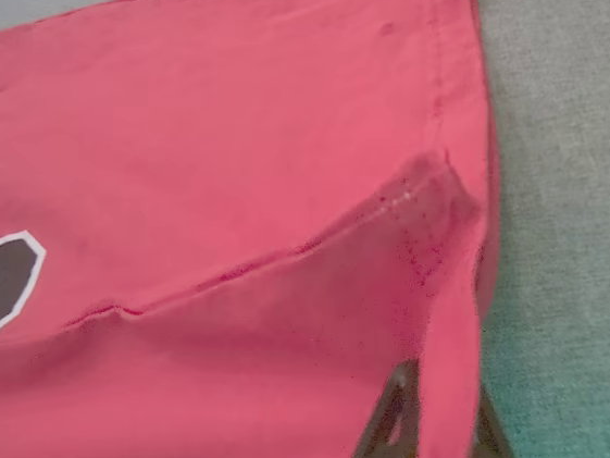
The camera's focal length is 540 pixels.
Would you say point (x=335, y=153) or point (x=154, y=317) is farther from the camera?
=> I think point (x=335, y=153).
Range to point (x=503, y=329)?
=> I'd estimate 12.0 cm.
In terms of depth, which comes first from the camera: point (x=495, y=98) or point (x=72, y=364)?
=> That's point (x=72, y=364).
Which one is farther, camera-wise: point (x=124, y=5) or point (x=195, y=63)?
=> Point (x=124, y=5) sits farther back.
